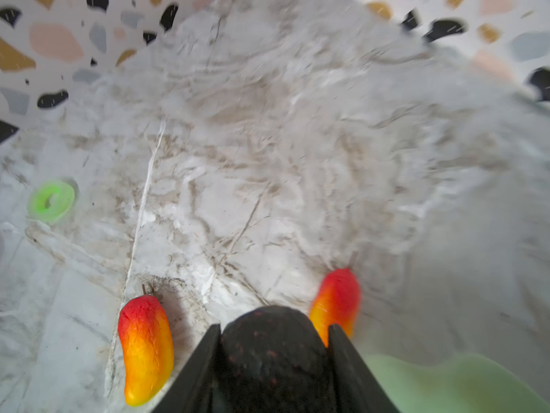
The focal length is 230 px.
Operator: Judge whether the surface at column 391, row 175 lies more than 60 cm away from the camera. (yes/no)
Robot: no
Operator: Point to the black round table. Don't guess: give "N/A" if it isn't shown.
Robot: N/A
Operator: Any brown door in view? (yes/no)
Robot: no
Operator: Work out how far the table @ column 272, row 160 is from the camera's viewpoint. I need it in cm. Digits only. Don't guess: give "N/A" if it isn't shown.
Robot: 28.7
